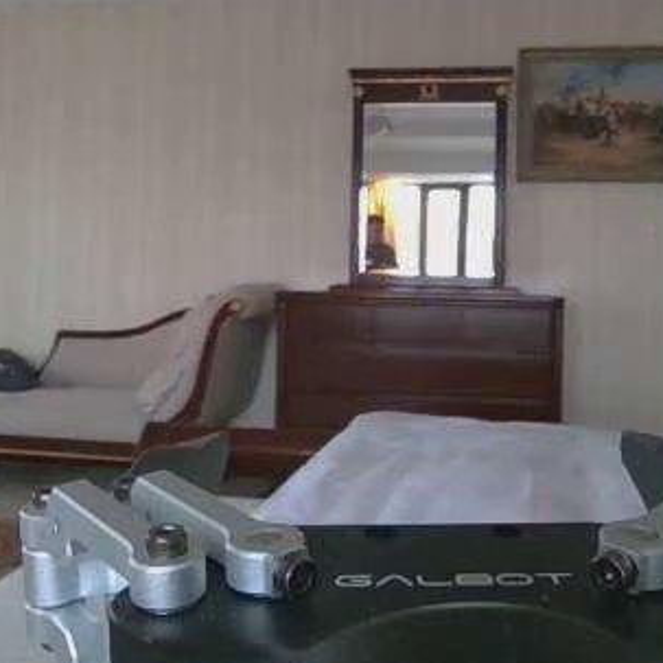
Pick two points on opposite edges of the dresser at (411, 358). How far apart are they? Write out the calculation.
Real size ≈ 113.8 cm
Edge pixels: (278, 358), (561, 358)
Size in the image = 561 - 278 = 283 px
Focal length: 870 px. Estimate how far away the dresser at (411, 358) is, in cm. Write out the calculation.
Distance from the camera = focal length · real size / size in the image = 870 · 113.8 / 283 = 349.8 cm
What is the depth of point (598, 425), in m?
3.79
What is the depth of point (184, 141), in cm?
409.6
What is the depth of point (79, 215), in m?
4.15
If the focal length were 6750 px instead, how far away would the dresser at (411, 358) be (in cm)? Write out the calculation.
Distance from the camera = focal length · real size / size in the image = 6750 · 113.8 / 283 = 2714.3 cm
